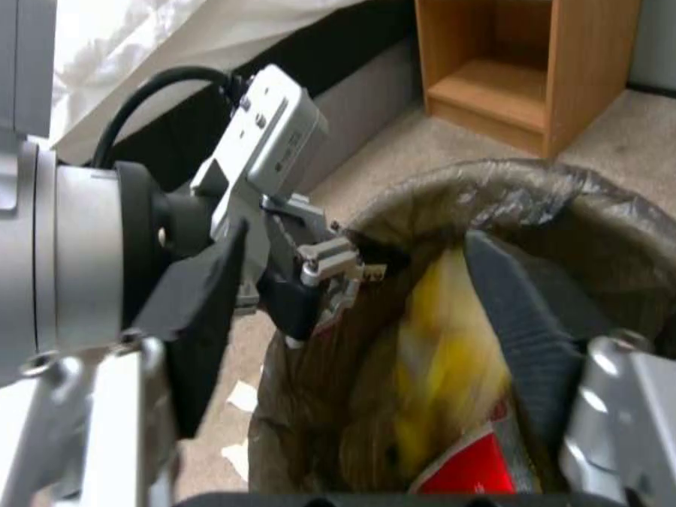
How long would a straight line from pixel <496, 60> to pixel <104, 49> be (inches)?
38.2 in
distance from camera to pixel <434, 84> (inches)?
42.3 in
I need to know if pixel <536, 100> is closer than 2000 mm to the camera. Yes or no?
yes
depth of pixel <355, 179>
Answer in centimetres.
105.4 cm
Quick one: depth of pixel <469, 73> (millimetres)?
1064 mm
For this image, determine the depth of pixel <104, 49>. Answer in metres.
0.627 m
